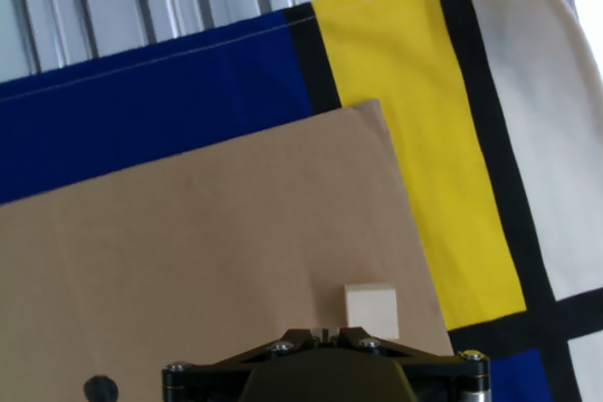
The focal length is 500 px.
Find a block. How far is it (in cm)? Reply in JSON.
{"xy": [371, 309], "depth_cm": 31.0}
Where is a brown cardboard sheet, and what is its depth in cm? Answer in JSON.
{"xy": [191, 269], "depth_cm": 33.6}
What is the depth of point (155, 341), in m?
0.336
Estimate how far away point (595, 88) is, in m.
0.341
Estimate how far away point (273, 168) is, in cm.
33.7
